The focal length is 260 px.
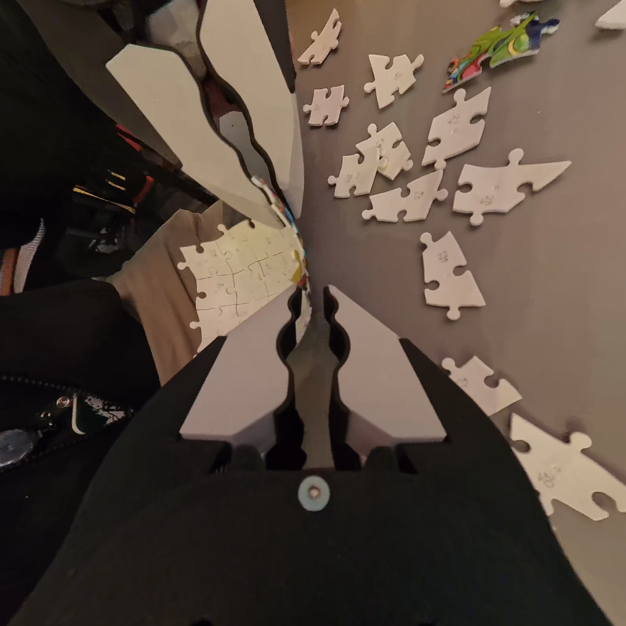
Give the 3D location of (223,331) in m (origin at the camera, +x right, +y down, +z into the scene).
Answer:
(-0.067, 0.014, 0.195)

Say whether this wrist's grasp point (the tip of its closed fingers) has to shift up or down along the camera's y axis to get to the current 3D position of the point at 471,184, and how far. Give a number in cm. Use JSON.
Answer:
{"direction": "up", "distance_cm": 4.9}

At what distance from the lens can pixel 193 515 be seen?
0.047m

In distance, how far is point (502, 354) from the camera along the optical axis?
0.117m

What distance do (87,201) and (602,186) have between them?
1.596 m

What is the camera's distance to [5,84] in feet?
0.586

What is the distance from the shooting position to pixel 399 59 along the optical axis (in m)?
0.163

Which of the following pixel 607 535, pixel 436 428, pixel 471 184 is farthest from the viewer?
pixel 471 184

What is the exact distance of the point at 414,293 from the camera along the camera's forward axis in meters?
0.142

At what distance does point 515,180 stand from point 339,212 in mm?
94

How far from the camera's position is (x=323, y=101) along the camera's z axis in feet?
0.638

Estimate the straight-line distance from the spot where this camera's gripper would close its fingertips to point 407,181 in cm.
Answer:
8.2

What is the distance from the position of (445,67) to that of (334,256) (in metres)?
0.121

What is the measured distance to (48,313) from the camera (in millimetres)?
238

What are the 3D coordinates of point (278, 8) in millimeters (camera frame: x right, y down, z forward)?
(-14, -123, 106)

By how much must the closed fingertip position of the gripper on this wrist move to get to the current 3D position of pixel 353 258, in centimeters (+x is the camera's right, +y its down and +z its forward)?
(2.5, -1.9, 1.4)

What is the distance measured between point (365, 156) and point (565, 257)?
11.9 cm

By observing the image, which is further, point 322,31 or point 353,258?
point 322,31

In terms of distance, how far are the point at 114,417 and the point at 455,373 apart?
10.53 inches

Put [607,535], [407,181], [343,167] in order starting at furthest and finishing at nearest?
[343,167] > [407,181] > [607,535]

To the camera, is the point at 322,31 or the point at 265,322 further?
the point at 322,31

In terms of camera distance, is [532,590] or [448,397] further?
[448,397]

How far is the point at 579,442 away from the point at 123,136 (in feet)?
2.911

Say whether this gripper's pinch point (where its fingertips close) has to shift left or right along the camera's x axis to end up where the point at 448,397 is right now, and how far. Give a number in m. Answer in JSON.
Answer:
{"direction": "right", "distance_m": 0.037}

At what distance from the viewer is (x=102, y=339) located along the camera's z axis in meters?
0.257

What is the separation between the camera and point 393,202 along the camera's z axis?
0.154m

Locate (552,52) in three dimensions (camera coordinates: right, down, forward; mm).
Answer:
(110, -120, 121)
